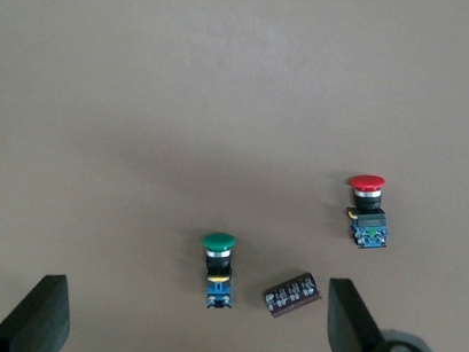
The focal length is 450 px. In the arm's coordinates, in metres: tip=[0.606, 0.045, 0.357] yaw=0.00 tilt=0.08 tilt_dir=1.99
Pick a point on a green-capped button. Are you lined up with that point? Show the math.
Green-capped button: at (218, 241)
Where the gripper would land: (230, 165)
Error right in the picture ≈ -0.014 m
Error up in the picture ≈ -0.085 m
Picture right, in the arm's axes = (cos(yaw), sin(yaw)) = (cos(0.00), sin(0.00)) = (1.000, 0.000)
Picture up, in the arm's axes = (-sin(yaw), cos(yaw)) = (0.000, 1.000)
Move = error right × picture right + error up × picture up = -0.014 × (1.000, 0.000) + (-0.085) × (0.000, 1.000) = (-0.014, -0.085) m
Target = tip + move = (0.606, 0.045) + (-0.014, -0.085) = (0.592, -0.040) m
Distance to move = √((-0.014)² + (-0.085)²) = 0.086 m
Lined up (within 0.02 m)? 0.086 ≥ 0.02, so no
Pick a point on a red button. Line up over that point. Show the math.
Red button: at (360, 182)
Where the gripper would land: (230, 165)
Error right in the picture ≈ 0.148 m
Error up in the picture ≈ -0.018 m
Picture right, in the arm's axes = (cos(yaw), sin(yaw)) = (cos(0.00), sin(0.00)) = (1.000, 0.000)
Picture up, in the arm's axes = (-sin(yaw), cos(yaw)) = (0.000, 1.000)
Move = error right × picture right + error up × picture up = 0.148 × (1.000, 0.000) + (-0.018) × (0.000, 1.000) = (0.148, -0.018) m
Target = tip + move = (0.606, 0.045) + (0.148, -0.018) = (0.754, 0.027) m
Distance to move = √(0.148² + (-0.018)²) = 0.149 m
Lined up already (within 0.02 m)? 0.149 ≥ 0.02, so no
